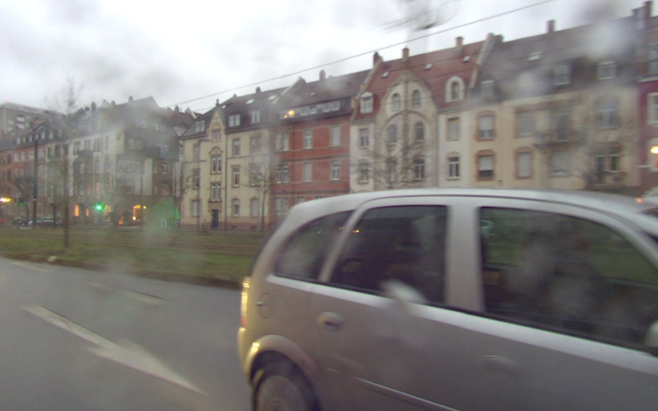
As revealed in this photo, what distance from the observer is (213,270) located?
31.3 feet

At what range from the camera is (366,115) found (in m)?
45.5

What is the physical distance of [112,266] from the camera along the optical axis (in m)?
11.3

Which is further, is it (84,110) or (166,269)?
(84,110)

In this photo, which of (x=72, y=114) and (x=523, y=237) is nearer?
(x=523, y=237)

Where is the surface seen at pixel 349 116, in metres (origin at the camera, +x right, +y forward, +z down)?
(2.10, 46.94, -8.77)

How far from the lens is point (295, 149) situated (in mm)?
51197

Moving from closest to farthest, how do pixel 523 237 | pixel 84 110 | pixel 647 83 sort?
pixel 523 237 → pixel 84 110 → pixel 647 83

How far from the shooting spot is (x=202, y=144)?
6043 cm

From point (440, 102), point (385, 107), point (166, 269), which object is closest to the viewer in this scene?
point (166, 269)

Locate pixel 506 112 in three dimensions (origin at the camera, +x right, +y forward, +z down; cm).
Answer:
(1436, 3791, -735)

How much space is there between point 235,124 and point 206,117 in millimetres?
6307

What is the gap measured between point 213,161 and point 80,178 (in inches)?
1286

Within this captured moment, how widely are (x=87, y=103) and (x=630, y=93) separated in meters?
34.6

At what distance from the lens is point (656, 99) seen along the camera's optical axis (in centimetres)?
3256

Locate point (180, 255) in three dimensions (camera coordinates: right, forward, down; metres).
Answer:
(-3.92, 12.23, 1.28)

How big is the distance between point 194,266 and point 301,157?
40978 mm

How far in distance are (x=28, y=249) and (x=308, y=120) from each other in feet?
124

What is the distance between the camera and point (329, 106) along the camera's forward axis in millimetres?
48617

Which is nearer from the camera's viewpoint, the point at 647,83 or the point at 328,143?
the point at 647,83

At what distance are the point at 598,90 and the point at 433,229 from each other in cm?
3827

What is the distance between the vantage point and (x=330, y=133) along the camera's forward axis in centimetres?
4841

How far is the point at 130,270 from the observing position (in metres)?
10.6
